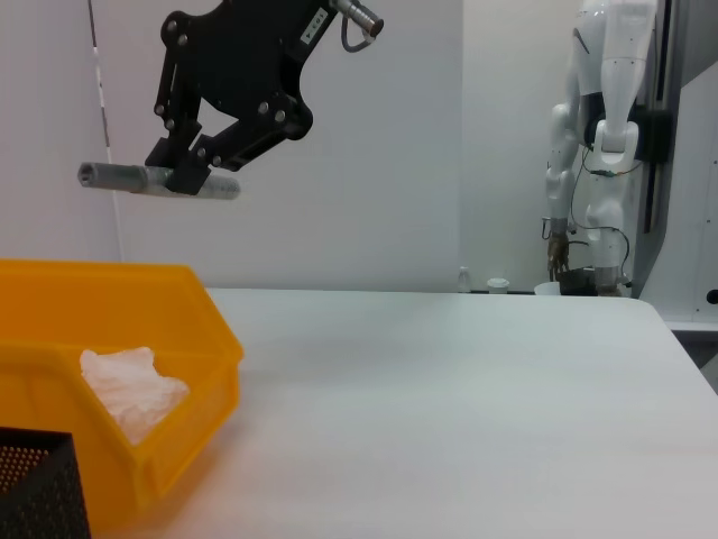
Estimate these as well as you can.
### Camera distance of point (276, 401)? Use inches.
Close to 20.9 inches.

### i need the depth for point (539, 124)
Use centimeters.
Estimated at 238.8 centimeters.

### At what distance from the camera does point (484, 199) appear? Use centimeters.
Estimated at 250.5 centimeters.

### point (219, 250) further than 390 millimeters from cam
Yes

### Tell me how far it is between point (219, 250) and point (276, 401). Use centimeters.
I'd say 32.1 centimeters.

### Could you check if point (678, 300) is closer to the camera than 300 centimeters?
Yes

